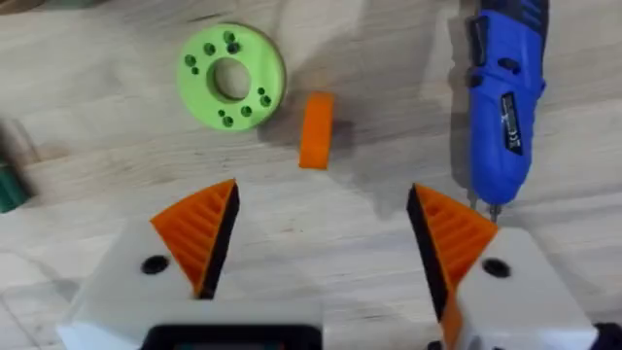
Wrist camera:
Please determine how far apart the screwdriver at <508, 28> and the round green disc at <227, 40> are.
A: 12.5 centimeters
B: 60.3 centimeters
C: 21.1 centimeters
D: 35.6 centimeters
Answer: C
How wide does the round green disc measure?
A: 15.7 centimeters
B: 9.0 centimeters
Answer: B
please estimate depth for the screwdriver at <508, 28>
A: 49.4 centimeters
B: 25.0 centimeters
Answer: B
How far from the camera would you say the round green disc is?
A: 28.8 centimeters
B: 48.7 centimeters
Answer: A
